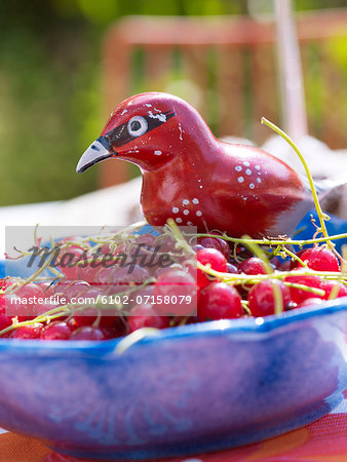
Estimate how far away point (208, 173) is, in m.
0.361
